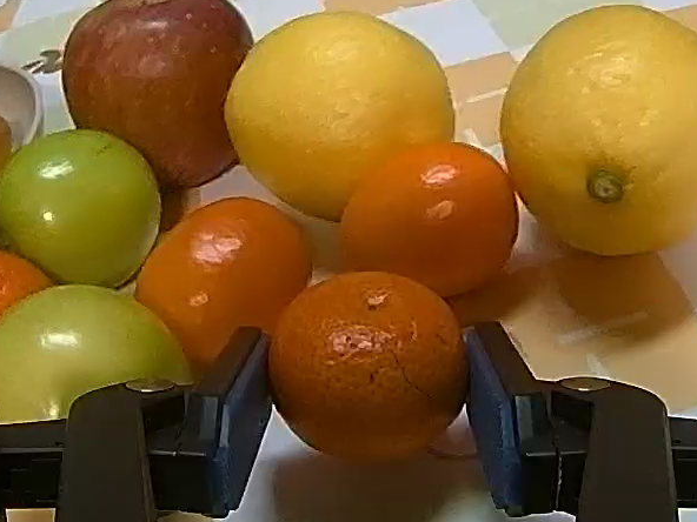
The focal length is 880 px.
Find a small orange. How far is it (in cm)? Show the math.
Position in the image: (438, 212)
Endpoints: (356, 190), (516, 238)
Size in pixels = sqrt((516 - 356)^2 + (238 - 190)^2) = 167 px
Physical size ≈ 3.8 cm
Distance = focal length * physical size / size in pixels = 880 * 3.8 / 167 = 20.0 cm
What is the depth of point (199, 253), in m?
0.196
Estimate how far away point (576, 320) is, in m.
0.192
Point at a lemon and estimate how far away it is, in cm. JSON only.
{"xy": [621, 116], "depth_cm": 17.4}
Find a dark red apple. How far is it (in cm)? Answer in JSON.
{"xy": [150, 64], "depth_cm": 24.7}
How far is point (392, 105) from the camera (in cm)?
21.6
